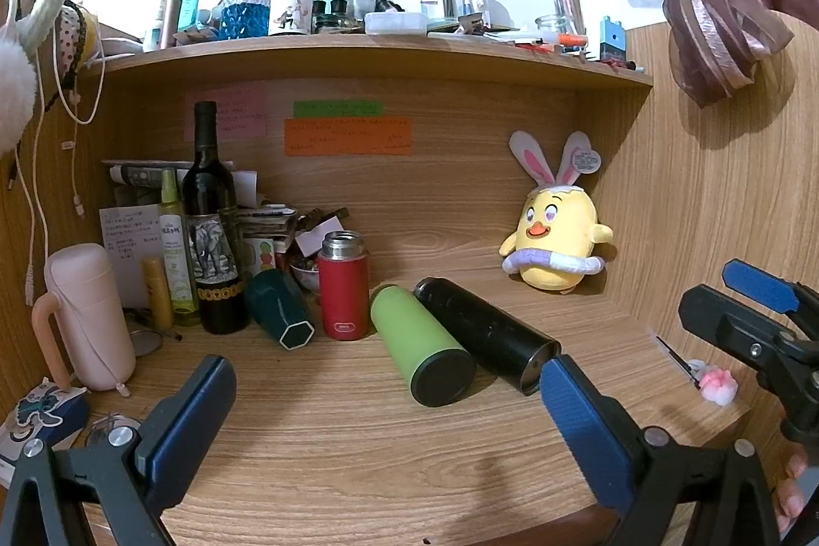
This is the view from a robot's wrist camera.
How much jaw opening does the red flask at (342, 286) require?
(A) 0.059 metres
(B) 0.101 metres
(A) 0.059 metres

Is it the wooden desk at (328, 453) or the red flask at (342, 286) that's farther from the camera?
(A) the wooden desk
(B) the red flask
(B) the red flask

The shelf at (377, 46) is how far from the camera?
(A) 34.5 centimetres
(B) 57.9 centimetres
(A) 34.5 centimetres

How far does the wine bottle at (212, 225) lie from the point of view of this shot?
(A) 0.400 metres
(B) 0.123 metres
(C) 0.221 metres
(A) 0.400 metres

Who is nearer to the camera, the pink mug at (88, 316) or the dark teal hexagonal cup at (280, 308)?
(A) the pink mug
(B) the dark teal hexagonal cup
(A) the pink mug

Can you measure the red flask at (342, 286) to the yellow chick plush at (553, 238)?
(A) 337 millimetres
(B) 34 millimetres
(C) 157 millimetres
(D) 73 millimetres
(A) 337 millimetres

